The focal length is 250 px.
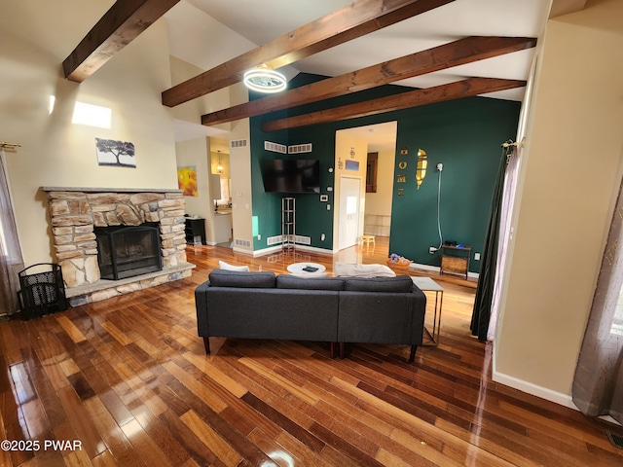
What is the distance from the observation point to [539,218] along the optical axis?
1.83 meters

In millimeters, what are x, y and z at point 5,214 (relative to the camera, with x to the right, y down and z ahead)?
(-3472, -215, 2830)

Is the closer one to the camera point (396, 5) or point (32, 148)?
point (396, 5)

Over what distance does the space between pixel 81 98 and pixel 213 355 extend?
3.80 metres

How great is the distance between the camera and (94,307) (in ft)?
10.8

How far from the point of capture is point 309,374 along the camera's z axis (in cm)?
215

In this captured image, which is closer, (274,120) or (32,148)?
(32,148)

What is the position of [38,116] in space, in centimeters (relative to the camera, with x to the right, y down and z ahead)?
(-335, -144, 307)

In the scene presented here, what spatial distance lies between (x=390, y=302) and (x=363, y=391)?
731 millimetres

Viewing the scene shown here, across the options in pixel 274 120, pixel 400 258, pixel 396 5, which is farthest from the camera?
pixel 274 120

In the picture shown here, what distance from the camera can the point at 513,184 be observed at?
247 centimetres

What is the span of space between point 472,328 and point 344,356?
61.8 inches

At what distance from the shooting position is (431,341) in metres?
2.64

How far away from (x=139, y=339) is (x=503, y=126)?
5.91m

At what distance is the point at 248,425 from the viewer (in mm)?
1669

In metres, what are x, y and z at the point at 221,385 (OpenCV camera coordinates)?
(-0.73, 1.23, 2.01)

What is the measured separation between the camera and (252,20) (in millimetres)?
3654

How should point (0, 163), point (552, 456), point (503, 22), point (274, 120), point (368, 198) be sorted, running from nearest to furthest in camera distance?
point (552, 456) < point (503, 22) < point (0, 163) < point (274, 120) < point (368, 198)

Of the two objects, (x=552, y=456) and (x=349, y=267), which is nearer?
(x=552, y=456)

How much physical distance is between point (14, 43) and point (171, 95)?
1.62 meters

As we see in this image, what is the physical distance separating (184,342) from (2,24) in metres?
4.08

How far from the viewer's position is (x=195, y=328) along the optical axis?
9.31ft

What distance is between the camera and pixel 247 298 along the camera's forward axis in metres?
2.21
